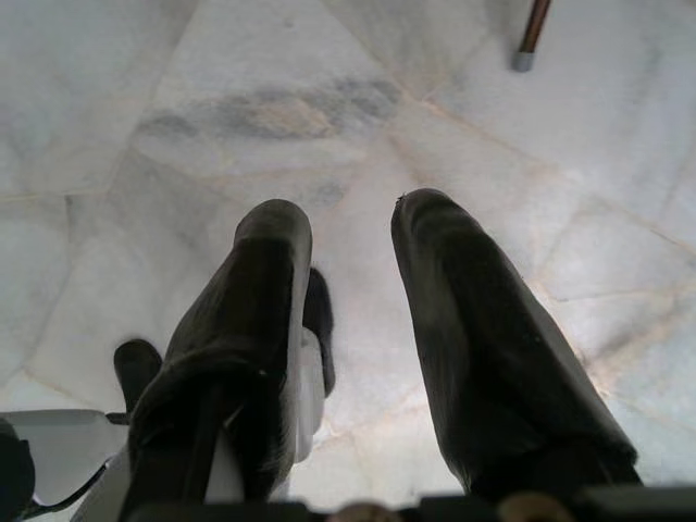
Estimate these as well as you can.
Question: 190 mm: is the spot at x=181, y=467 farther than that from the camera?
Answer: no

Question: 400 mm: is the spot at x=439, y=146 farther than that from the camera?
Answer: yes

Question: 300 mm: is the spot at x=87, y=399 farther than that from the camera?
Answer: yes

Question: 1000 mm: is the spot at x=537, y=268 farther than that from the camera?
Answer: no

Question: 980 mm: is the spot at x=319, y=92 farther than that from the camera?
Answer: no

